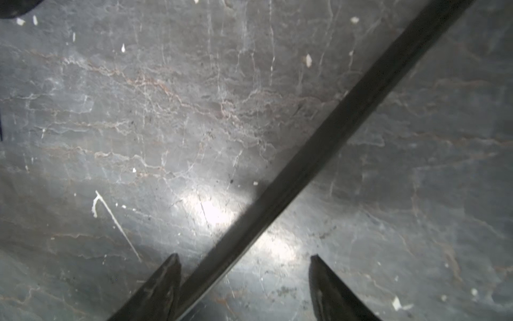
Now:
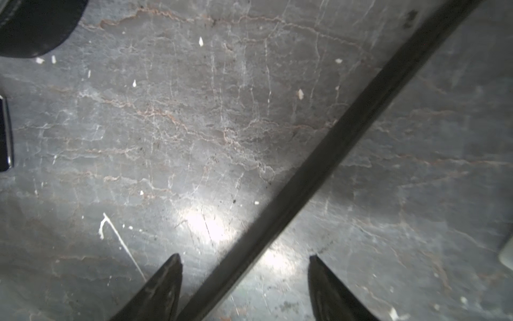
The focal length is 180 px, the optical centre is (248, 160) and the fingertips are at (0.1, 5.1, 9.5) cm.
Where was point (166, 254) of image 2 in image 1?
[161, 236]
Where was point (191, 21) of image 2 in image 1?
out of view
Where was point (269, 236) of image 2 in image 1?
[262, 224]
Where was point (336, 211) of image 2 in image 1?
[341, 195]
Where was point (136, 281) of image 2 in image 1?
[131, 261]
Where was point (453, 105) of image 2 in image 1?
[487, 74]
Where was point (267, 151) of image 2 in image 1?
[268, 126]
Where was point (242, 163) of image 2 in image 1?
[241, 139]
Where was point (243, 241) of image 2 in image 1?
[239, 223]
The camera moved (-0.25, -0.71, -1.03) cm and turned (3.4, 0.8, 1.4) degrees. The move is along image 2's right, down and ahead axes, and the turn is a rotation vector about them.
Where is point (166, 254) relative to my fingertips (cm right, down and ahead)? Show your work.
Same point in image 1: (161, 236)
Lens distortion: small
With the camera's turn undone = (161, 236) rotated by (-3.4, -0.8, -1.4) degrees = (157, 252)
Shift in x = 157 - 166 = -9 px, too small to triangulate
Estimated depth ≈ 15.2 cm
Right of the camera ≈ -6.9 cm
Down from the camera ≈ 7.4 cm
Offset = (right, down, depth) - fingertips = (-6.9, 7.4, 15.2) - (0.1, 5.1, 9.5) = (-7.0, 2.3, 5.7) cm
Would closing now pinch that exact spot? no
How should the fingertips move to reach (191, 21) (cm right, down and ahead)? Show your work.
Same point in image 1: out of view, so can't triangulate
Estimated depth ≈ 11.4 cm
Right of the camera ≈ -3.6 cm
Down from the camera ≈ -8.2 cm
Offset = (right, down, depth) - fingertips = (-3.6, -8.2, 11.4) - (0.1, 5.1, 9.5) = (-3.7, -13.3, 1.9) cm
Would closing now pinch that exact spot? no
